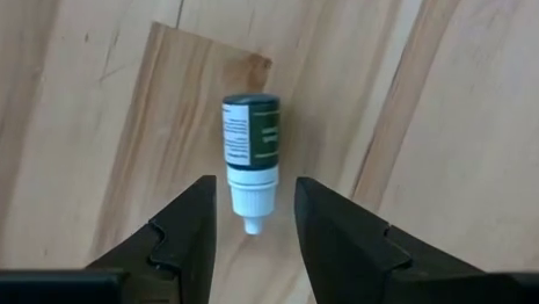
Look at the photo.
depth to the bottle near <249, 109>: 11 centimeters
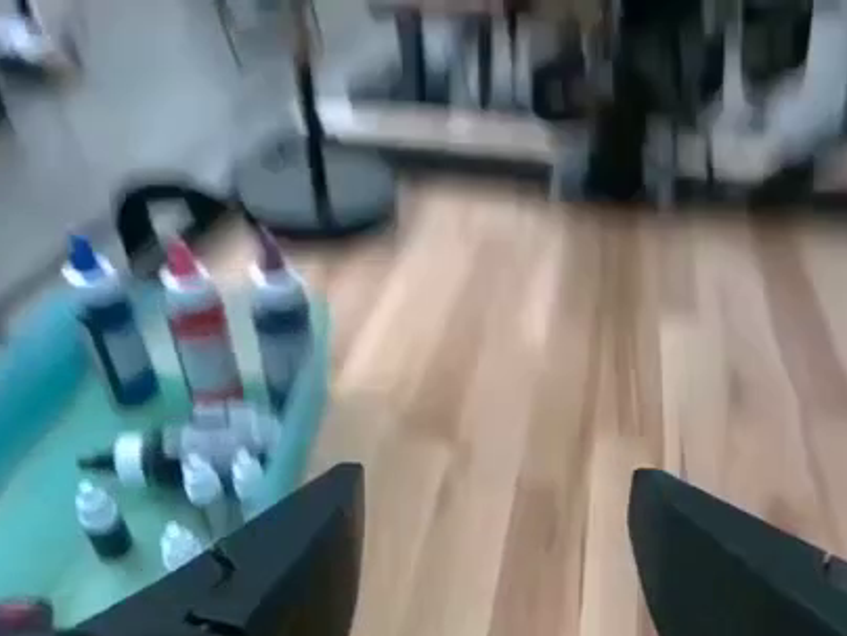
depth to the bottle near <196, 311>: 41 centimeters
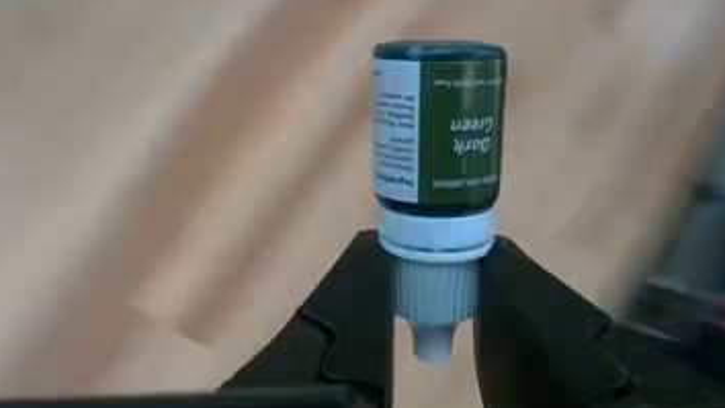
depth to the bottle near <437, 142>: 9 centimeters
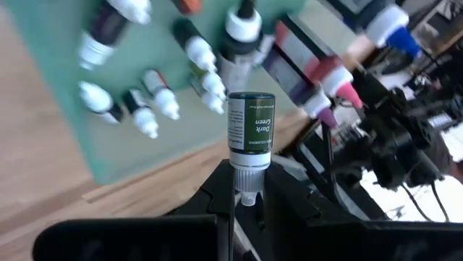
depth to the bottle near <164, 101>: 20 centimeters
